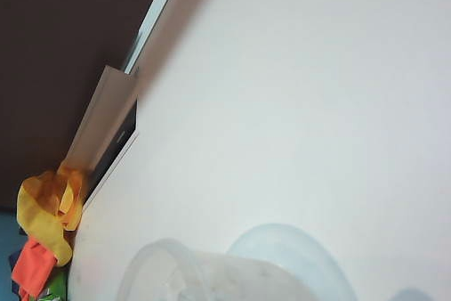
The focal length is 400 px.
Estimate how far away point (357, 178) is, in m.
0.201
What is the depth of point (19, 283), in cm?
89.6
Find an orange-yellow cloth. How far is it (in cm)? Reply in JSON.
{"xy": [49, 199], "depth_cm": 92.6}
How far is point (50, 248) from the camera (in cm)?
87.2
